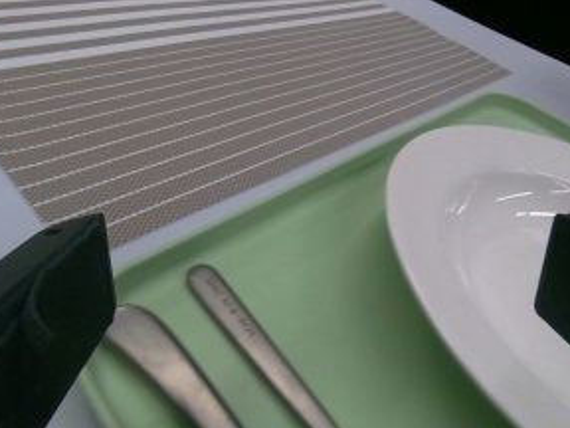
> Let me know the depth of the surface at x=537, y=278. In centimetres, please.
21.7 cm.
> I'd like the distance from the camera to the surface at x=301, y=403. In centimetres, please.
It's about 14.4 cm away.
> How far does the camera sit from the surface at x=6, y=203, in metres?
Its depth is about 0.180 m.
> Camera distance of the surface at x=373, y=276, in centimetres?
About 19.4 cm.
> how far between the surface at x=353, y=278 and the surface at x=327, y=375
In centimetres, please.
It comes to 4.9 cm.
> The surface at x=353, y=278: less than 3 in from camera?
Nope.
